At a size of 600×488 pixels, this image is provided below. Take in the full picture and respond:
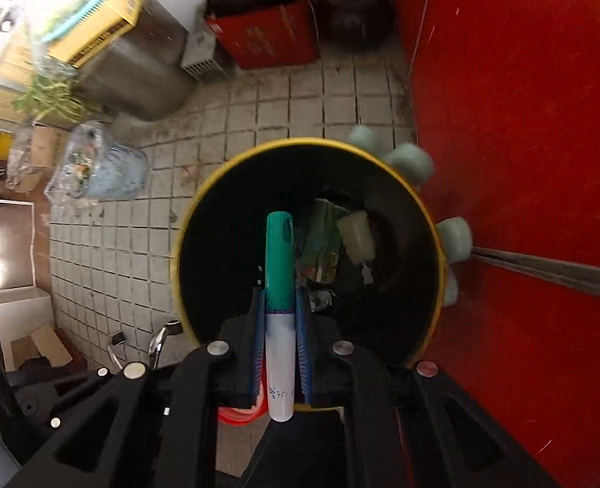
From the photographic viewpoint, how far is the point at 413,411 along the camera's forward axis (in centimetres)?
6.5

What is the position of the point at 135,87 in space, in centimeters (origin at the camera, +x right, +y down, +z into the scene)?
(-50.6, -48.7, 63.4)

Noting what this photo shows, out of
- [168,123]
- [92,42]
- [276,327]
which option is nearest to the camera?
[276,327]

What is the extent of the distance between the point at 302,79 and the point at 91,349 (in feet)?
4.983

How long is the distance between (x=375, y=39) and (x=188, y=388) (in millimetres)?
885

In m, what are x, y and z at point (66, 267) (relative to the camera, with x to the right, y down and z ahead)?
(-1.270, 0.146, 1.083)

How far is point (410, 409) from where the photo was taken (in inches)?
2.63

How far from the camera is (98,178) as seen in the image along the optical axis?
2.198 ft

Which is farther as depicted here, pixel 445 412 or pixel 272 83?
pixel 272 83

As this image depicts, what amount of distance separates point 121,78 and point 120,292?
0.811 meters

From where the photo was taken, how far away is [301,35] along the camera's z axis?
0.599 meters

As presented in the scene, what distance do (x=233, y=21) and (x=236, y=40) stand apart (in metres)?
0.080

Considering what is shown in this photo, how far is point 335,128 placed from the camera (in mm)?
708

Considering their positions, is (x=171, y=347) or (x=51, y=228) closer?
(x=171, y=347)

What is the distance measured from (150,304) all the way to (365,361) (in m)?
0.995

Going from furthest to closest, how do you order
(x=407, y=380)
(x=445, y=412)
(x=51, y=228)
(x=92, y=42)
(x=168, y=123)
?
(x=51, y=228), (x=168, y=123), (x=92, y=42), (x=407, y=380), (x=445, y=412)

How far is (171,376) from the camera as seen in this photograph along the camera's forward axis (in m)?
0.071

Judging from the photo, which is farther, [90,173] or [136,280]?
[136,280]

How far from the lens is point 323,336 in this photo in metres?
0.093

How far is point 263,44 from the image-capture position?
63.5 cm

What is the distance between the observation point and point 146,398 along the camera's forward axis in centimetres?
6.0

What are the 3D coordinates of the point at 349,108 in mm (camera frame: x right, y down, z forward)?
(145, -379, 697)

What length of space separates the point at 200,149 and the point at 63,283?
117.9 centimetres
